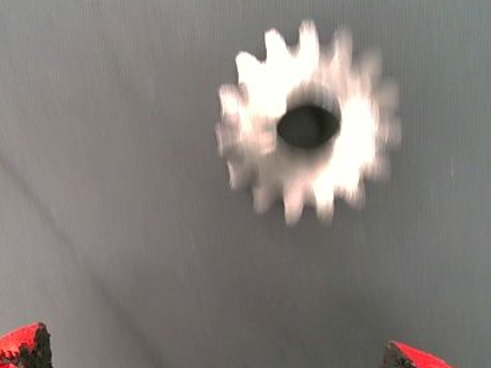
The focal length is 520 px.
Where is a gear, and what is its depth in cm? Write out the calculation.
Pixel: (310, 124)
Endpoints: (300, 26), (313, 207)
Apparent size = √((313 − 300)² + (207 − 26)²) = 181 px
Physical size ≈ 4.7 cm
Distance from the camera = focal length × physical size ÷ apparent size = 520 × 4.7 ÷ 181 = 13.5 cm
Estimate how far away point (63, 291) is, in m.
0.153
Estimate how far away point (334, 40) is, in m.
0.133
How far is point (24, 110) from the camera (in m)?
0.143
